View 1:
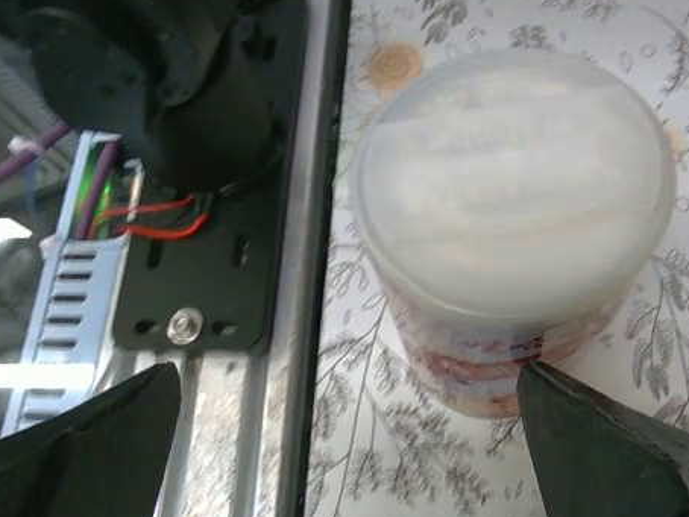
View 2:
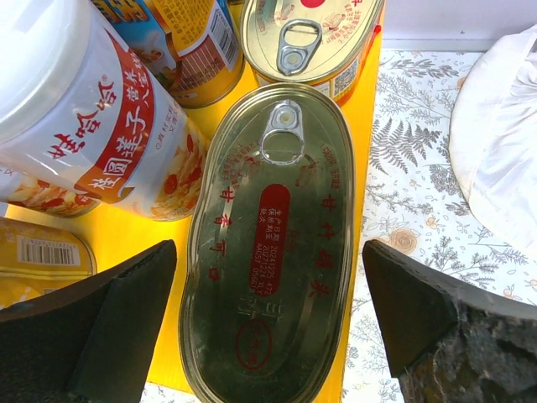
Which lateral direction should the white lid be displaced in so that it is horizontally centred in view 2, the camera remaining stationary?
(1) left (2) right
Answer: (2) right
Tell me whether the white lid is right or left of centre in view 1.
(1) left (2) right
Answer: (2) right
